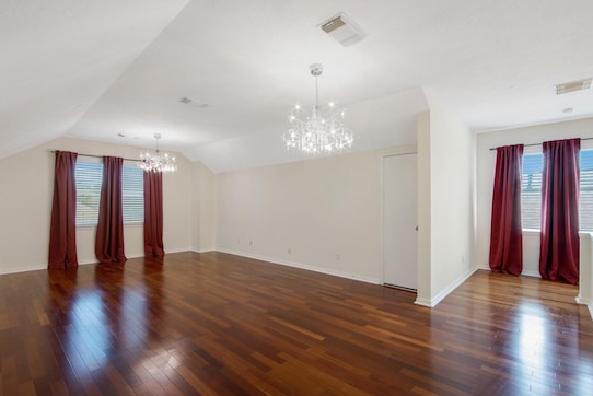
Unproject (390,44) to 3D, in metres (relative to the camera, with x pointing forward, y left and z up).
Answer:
(2.48, -0.81, 1.32)

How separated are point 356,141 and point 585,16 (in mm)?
2998

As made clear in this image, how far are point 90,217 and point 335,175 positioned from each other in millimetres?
5654

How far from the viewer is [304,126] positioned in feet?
11.2

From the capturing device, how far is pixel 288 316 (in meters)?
3.34

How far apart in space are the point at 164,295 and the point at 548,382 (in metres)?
4.35

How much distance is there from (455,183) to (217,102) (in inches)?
152

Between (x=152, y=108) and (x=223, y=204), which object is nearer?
(x=152, y=108)

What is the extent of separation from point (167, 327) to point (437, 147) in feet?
13.1

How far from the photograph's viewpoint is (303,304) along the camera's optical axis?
374 centimetres

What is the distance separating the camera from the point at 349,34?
7.51 feet

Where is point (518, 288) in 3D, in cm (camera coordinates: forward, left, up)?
(437, -349, -143)

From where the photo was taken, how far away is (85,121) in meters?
4.93

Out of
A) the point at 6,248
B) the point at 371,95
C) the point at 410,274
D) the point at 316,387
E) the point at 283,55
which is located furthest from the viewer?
the point at 6,248

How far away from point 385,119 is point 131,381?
13.5 ft

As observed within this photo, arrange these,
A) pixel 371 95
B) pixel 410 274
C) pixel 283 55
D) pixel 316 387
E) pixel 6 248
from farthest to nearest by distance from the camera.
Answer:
1. pixel 6 248
2. pixel 410 274
3. pixel 371 95
4. pixel 283 55
5. pixel 316 387

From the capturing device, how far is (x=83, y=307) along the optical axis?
12.0ft

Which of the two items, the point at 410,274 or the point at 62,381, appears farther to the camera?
the point at 410,274

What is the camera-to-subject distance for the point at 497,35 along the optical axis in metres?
2.33

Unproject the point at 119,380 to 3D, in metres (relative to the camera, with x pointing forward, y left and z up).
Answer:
(2.14, 1.35, -1.40)

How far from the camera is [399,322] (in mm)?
3152

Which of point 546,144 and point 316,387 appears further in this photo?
point 546,144

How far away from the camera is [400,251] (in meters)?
4.52
